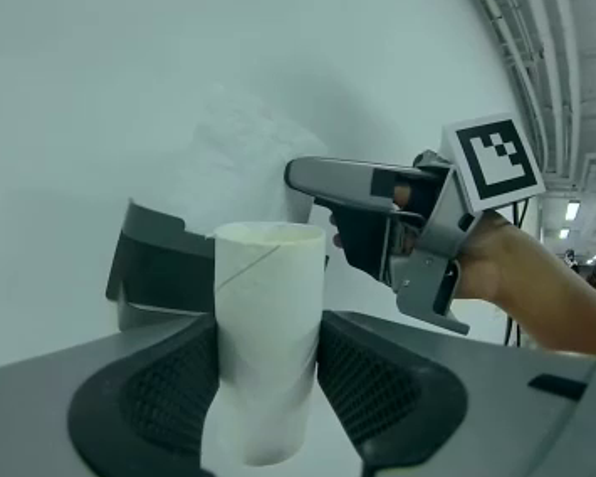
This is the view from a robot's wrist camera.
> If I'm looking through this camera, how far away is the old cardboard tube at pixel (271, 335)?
About 0.086 meters.
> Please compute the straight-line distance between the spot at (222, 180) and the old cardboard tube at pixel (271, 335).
Best guess: 0.110 meters.
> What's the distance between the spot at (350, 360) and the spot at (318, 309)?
approx 0.022 meters
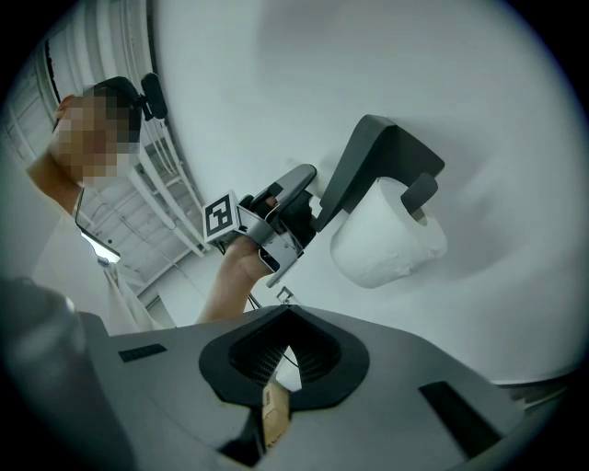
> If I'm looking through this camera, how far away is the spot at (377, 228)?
About 0.113 meters.
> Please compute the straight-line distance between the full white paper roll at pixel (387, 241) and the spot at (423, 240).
Best guess: 0.031 meters.
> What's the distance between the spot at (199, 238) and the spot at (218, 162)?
approx 1.642 meters
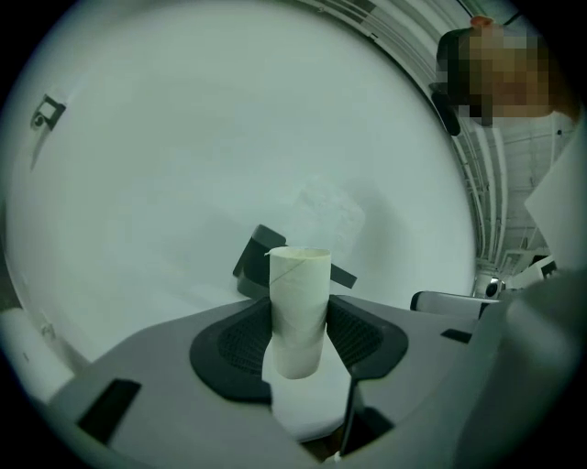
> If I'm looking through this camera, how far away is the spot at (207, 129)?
About 0.197 meters.
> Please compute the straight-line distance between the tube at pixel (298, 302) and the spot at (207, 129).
Best guess: 0.312 meters.
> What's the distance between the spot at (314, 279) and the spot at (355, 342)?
approx 0.043 meters
